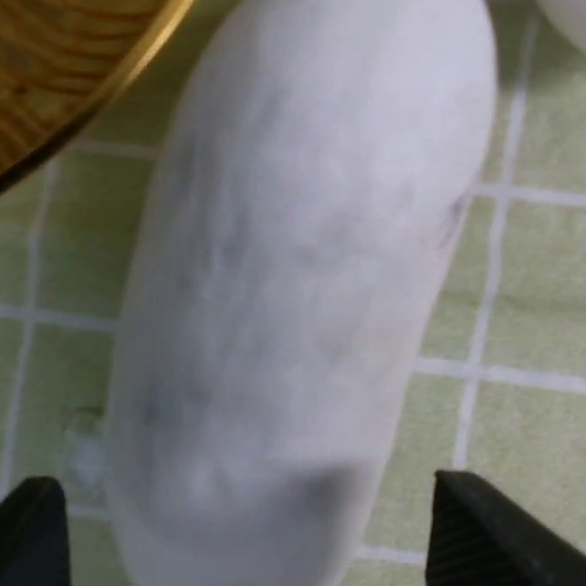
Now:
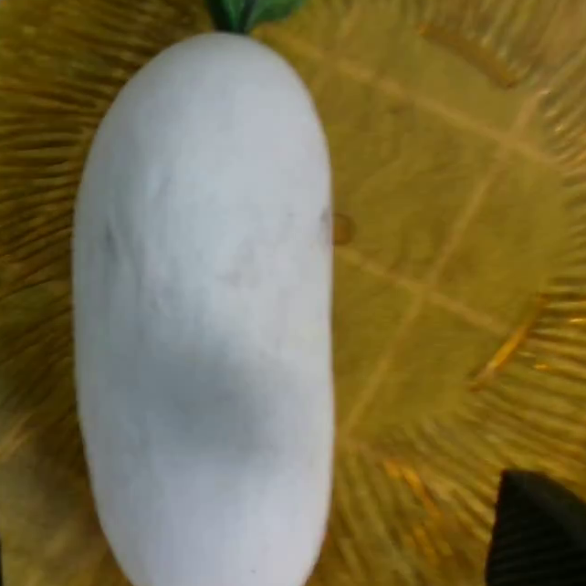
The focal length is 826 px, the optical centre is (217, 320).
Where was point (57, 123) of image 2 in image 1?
out of view
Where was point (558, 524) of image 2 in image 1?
on the gripper
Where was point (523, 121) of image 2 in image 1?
out of view
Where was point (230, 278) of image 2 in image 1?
moved
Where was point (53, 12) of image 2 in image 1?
out of view
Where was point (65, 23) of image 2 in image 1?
out of view
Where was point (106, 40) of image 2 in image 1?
out of view
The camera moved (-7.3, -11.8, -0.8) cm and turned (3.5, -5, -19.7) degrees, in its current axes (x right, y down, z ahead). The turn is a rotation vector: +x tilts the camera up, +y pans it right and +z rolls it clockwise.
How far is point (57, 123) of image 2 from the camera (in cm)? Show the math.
In image 1: out of view, so can't triangulate
Depth by eye ≈ 20.1 cm
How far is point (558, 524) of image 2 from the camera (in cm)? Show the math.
In image 1: it moves with the camera, so can't triangulate
Depth by eye ≈ 9.7 cm
